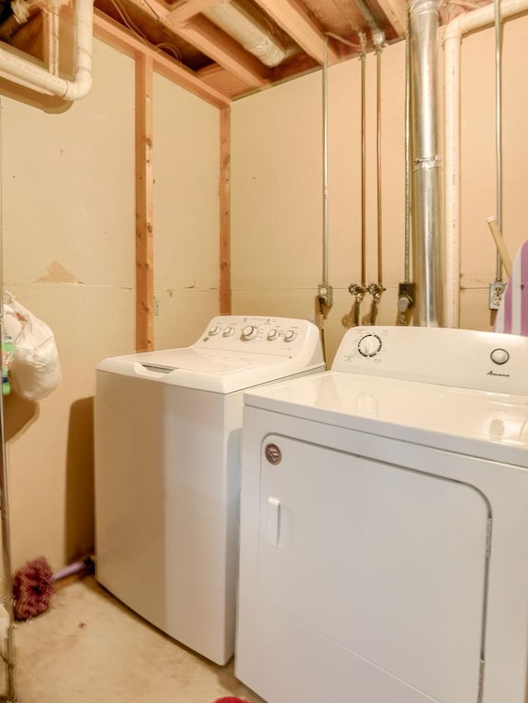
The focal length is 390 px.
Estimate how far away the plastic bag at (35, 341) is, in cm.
130.3
